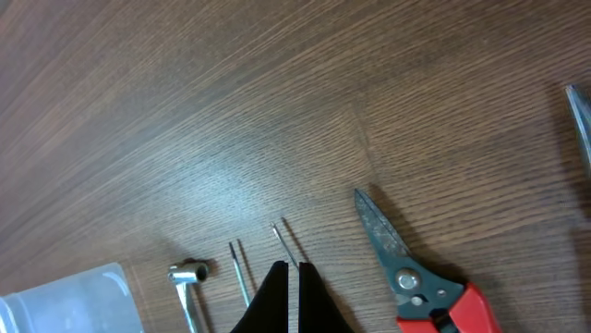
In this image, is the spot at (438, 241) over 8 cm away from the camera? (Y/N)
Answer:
Y
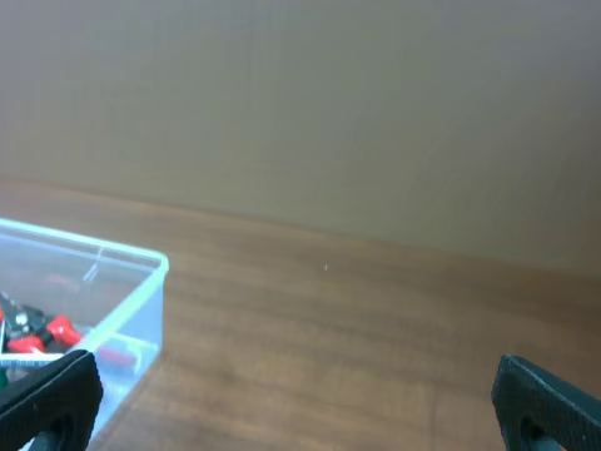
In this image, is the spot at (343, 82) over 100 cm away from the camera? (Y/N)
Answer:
N
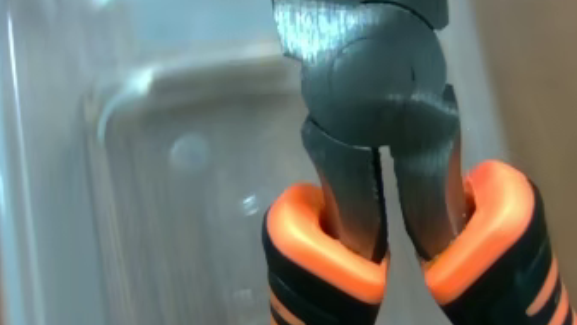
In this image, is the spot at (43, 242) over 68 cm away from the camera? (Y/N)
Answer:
N
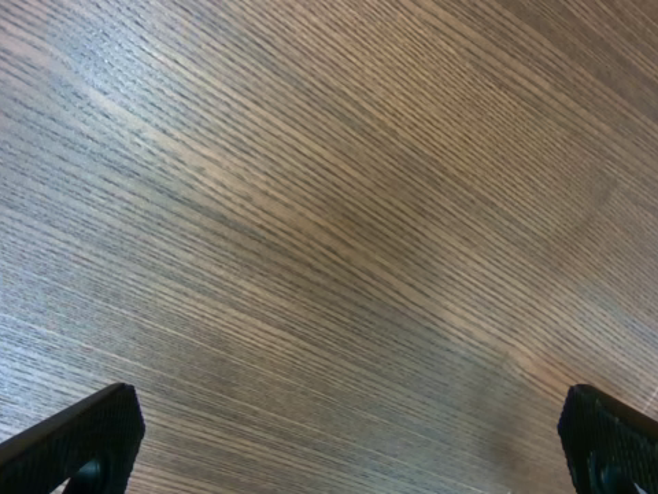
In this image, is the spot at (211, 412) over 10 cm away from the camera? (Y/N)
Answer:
Y
